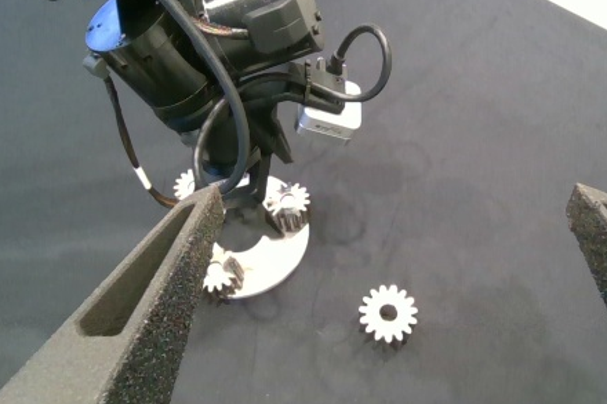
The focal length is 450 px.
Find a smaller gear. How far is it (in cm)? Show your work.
Location: (287, 200)
Endpoints: (280, 187), (300, 228)
Size in pixels = sqrt((300 - 280)**2 + (228 - 187)**2) = 46 px
Actual size ~ 4.7 cm
Distance from the camera = focal length * actual size / size in pixels = 450 * 4.7 / 46 = 46.0 cm
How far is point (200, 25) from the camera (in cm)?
25.8
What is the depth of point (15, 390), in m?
0.068
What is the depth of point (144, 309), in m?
0.082
